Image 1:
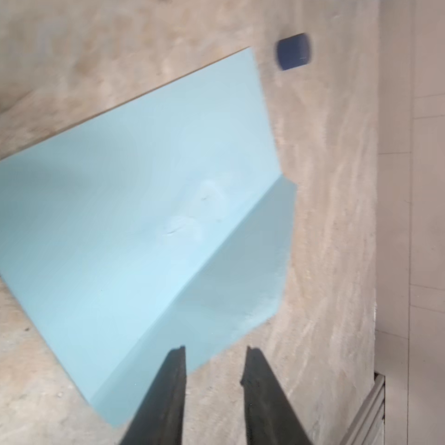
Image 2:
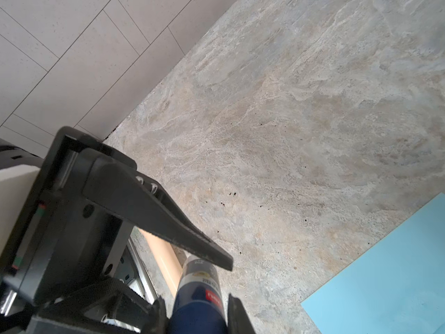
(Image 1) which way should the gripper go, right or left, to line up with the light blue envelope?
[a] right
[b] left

b

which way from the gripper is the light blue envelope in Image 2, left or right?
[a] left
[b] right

b

